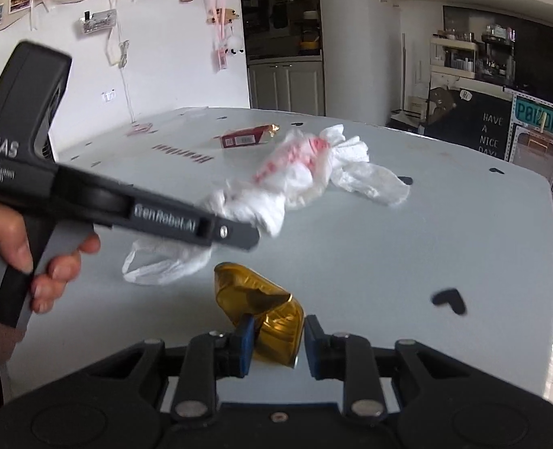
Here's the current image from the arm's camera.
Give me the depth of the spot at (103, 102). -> The depth is 92.6 cm.
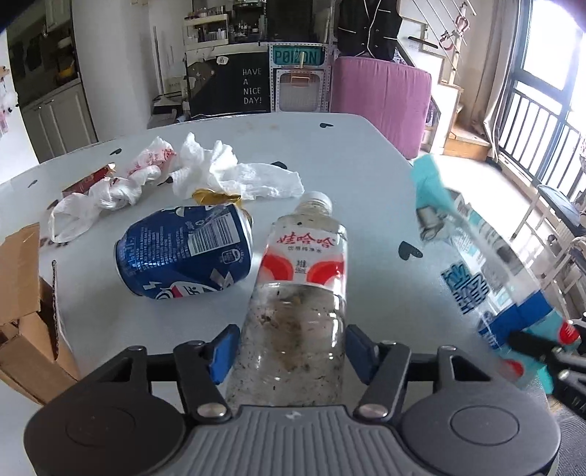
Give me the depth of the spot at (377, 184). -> The depth is 33.0 cm.
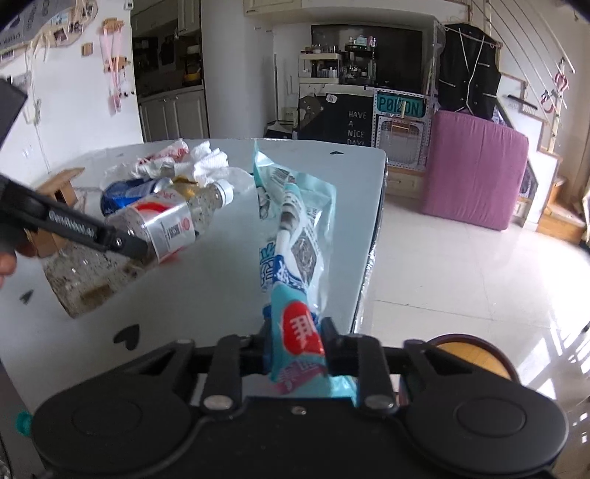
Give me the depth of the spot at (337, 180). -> The depth is 40.8 cm.
